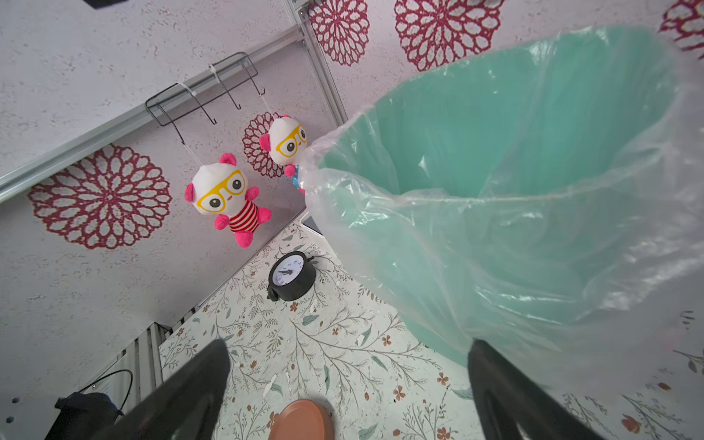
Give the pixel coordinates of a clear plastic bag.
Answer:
(381,213)

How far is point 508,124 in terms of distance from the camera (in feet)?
0.87

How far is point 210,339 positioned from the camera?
19.55 inches

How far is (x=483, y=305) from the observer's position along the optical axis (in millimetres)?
145

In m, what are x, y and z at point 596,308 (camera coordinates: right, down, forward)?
(0.115, 0.041, 0.114)

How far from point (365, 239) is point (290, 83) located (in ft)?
2.24

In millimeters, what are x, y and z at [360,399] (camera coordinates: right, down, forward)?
(15, 218, 313)

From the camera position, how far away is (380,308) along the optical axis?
0.39m

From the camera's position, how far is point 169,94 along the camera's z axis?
518mm

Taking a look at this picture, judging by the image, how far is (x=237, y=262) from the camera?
0.71 metres

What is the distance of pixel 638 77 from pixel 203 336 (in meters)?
0.69

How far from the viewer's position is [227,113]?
61.6cm

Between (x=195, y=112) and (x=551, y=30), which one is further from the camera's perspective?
(x=195, y=112)

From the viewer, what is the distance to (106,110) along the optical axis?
481 mm

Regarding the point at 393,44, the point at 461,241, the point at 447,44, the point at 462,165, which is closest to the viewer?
the point at 461,241

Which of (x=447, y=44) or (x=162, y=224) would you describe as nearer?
(x=447, y=44)

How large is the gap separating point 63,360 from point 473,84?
894 millimetres

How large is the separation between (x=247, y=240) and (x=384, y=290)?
0.52 meters
